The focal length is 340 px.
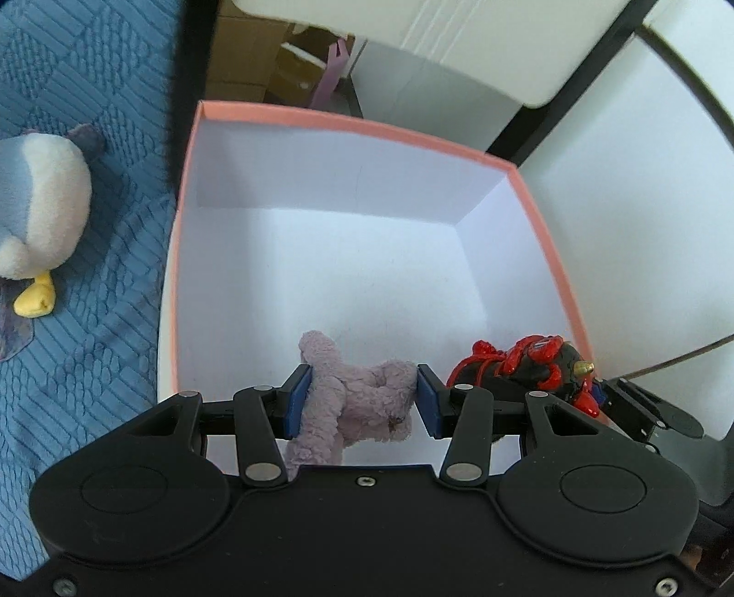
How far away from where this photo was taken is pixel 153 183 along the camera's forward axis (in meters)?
0.261

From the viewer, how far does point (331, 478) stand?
2.39 inches

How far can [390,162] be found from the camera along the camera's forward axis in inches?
11.47

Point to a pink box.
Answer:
(363, 122)

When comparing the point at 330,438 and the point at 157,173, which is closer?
the point at 330,438

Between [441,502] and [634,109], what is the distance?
0.484 metres

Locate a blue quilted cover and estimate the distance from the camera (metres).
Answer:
[92,322], 0.206 metres

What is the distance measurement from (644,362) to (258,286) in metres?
0.375

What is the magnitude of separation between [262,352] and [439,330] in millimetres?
164

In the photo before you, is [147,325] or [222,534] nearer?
[222,534]

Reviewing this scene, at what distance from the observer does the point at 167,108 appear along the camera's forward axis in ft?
0.673

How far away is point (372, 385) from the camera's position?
0.462ft

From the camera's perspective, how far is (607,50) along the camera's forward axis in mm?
229

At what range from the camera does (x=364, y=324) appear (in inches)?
11.32

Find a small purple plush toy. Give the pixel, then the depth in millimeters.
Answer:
(353,400), 133 millimeters

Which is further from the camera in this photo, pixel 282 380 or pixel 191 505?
pixel 282 380

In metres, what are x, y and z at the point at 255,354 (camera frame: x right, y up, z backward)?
(-0.082, -0.043, -0.240)

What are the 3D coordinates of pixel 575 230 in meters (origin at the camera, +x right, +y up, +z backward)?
(0.274, 0.086, -0.391)

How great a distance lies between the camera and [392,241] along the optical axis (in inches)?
13.25

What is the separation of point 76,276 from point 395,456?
0.998ft
